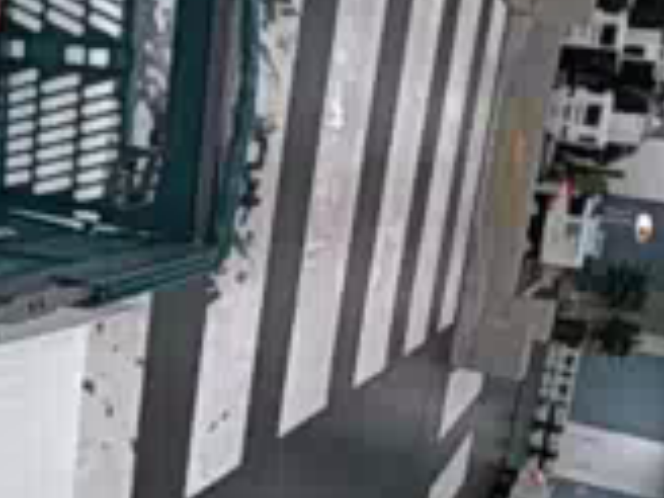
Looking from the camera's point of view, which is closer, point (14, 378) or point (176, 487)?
point (14, 378)

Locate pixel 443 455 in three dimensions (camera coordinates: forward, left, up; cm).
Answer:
(726.5, -92.4, -173.2)

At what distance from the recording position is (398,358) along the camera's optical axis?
16.311 feet

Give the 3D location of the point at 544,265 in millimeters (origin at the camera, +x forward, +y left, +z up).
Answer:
(9509, -2263, -188)

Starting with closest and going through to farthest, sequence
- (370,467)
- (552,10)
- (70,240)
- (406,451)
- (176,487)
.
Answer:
1. (70,240)
2. (176,487)
3. (370,467)
4. (406,451)
5. (552,10)

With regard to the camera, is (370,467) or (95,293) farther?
(370,467)

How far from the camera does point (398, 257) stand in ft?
14.823

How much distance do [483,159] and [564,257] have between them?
3.070 m

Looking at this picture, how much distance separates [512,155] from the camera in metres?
7.027

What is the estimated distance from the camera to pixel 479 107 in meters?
5.872

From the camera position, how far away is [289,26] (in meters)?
2.747

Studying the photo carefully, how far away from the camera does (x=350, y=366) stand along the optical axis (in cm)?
408.3

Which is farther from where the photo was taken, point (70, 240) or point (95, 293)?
point (70, 240)

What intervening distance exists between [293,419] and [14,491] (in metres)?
2.900

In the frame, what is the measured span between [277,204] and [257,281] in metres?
0.262

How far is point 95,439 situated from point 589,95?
25.012 ft

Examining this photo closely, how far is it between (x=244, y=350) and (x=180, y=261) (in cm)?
247.3

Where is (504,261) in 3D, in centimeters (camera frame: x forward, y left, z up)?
(734.4, -141.4, -11.2)

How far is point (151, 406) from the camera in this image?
233.5cm

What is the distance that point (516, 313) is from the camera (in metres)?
7.739

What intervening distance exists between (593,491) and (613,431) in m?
1.077

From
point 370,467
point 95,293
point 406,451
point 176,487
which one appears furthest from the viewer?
point 406,451

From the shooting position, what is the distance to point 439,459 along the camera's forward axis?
7141 mm
